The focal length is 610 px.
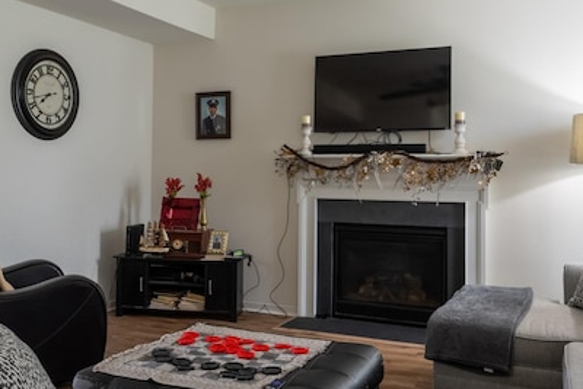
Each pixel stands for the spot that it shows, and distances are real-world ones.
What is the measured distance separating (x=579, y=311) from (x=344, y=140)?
2.21 m

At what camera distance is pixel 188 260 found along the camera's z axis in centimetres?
473

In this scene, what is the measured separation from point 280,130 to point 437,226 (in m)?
1.46

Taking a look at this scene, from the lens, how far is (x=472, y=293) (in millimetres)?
3381

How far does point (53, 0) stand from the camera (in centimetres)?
401

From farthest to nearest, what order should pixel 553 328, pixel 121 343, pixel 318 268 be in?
pixel 318 268 > pixel 121 343 > pixel 553 328

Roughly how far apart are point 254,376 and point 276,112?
10.1ft

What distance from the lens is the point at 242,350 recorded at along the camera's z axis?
2570 millimetres

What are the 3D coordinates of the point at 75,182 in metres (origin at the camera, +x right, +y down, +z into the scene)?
(-1.66, -0.09, 4.65)

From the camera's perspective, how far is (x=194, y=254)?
4.85 meters

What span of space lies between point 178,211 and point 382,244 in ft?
5.41

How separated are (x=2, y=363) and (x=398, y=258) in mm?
3754

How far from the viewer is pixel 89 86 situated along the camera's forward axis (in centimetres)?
475

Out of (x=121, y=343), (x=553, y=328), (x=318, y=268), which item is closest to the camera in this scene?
(x=553, y=328)

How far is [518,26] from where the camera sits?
430 centimetres

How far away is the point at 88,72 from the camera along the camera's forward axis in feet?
15.5

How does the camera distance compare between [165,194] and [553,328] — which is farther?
[165,194]

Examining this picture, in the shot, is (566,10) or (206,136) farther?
(206,136)

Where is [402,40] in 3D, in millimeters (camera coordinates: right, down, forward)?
(846, -1174, 4618)

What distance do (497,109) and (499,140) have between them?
0.72 feet

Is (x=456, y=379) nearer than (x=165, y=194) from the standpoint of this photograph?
Yes

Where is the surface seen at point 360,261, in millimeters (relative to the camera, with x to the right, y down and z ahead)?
(535, 516, 4813)

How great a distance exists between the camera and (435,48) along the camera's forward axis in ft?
14.7
